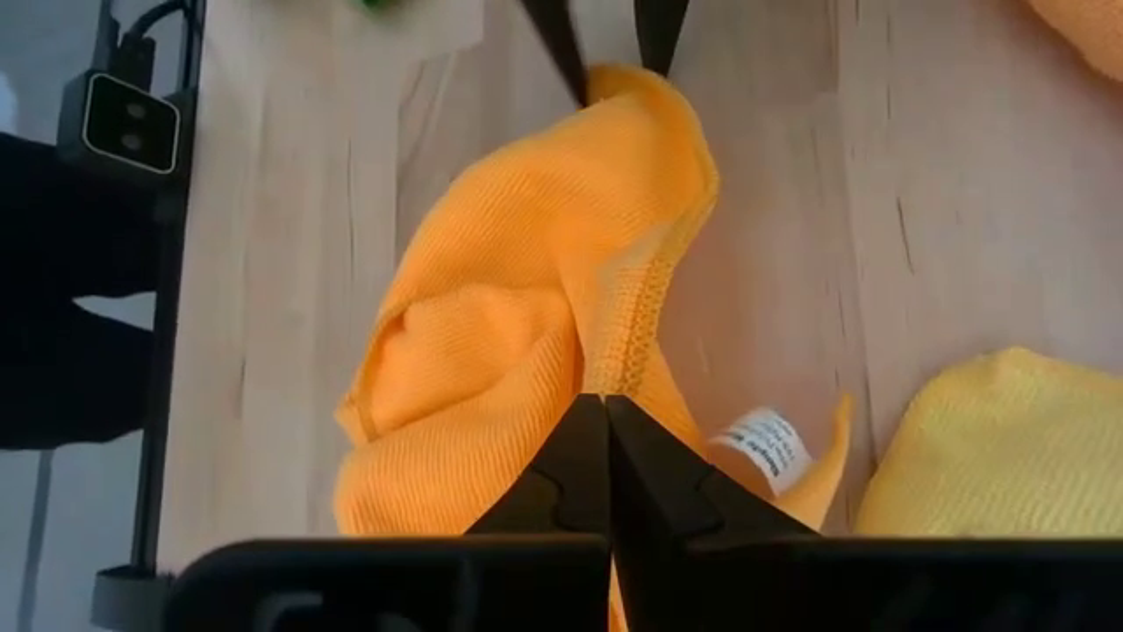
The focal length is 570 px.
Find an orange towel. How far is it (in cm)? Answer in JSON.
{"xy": [1090, 35], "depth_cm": 15.9}
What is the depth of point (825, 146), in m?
0.192
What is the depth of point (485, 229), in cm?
21.0
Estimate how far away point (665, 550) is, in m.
0.066
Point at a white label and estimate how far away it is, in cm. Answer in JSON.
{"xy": [762, 436], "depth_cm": 15.8}
